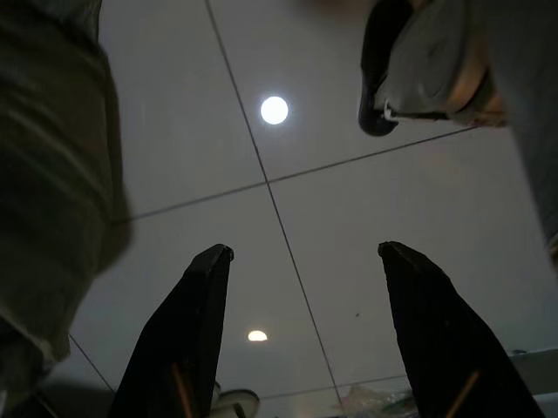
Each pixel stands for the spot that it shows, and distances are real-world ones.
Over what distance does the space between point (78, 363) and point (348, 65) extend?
906mm

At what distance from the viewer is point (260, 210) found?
688 millimetres

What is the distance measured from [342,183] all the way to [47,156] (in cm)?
46.2

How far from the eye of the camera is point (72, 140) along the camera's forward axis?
1.624ft

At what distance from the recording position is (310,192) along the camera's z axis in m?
0.672

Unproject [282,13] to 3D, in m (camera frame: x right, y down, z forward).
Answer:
(0.002, -0.294, 0.546)

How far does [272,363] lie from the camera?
2.813 feet

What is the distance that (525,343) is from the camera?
2.750ft

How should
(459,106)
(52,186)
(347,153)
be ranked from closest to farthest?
(459,106) → (52,186) → (347,153)

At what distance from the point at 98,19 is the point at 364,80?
0.425 m

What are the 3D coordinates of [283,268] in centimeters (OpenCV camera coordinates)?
(0.4, 13.3, 74.4)

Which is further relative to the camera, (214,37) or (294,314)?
(294,314)

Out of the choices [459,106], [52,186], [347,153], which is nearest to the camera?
[459,106]

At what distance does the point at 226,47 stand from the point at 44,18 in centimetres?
25.6

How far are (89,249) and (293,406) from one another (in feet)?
2.234

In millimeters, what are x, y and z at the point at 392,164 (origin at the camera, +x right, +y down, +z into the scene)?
(201, -74, 646)

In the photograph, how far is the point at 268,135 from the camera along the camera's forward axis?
2.061 ft

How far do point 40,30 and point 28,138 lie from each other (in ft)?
0.555

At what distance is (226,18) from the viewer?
551 mm

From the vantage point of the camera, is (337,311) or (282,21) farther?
(337,311)

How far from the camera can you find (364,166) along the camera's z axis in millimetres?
649

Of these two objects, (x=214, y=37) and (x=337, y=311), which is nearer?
(x=214, y=37)

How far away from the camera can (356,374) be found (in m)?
0.867
